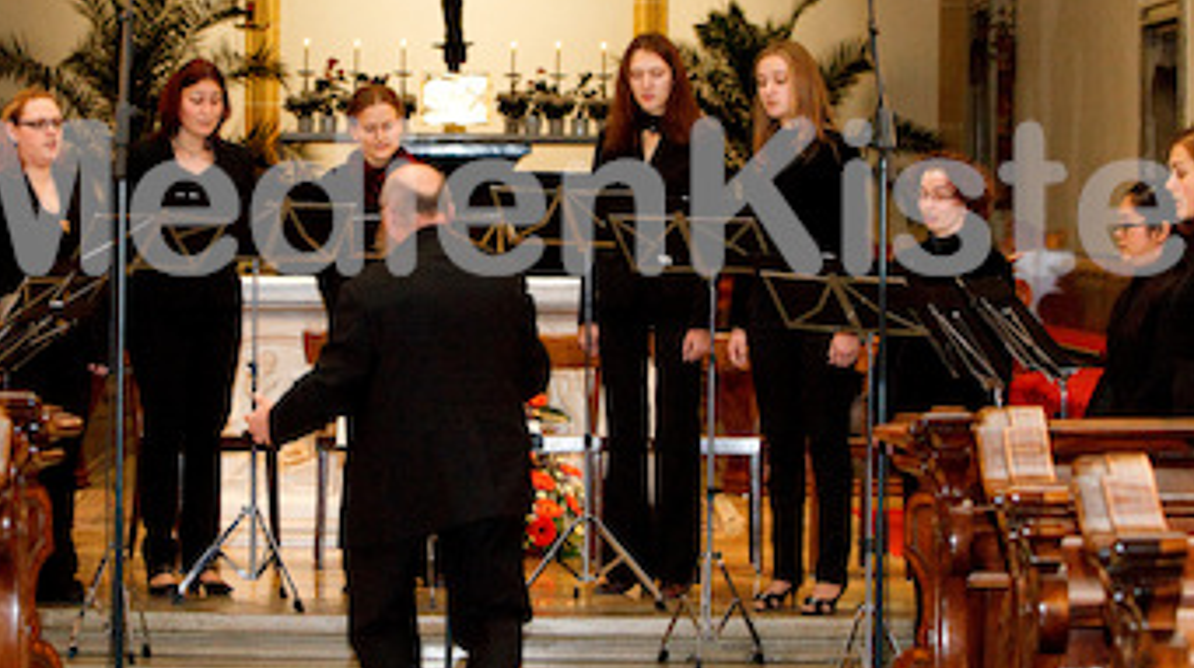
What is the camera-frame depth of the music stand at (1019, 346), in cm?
510.5
